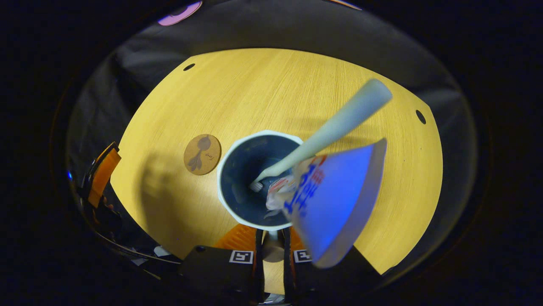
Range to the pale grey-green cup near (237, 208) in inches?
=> 3.6
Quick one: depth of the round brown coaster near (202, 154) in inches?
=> 8.6
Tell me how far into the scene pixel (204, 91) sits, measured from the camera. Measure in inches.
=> 10.5
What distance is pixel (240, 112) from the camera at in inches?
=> 9.3
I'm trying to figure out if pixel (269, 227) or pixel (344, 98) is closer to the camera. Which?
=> pixel (269, 227)
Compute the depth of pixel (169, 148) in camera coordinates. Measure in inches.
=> 9.1
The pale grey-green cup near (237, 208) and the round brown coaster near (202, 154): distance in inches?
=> 6.5
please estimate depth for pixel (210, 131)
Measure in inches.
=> 9.1
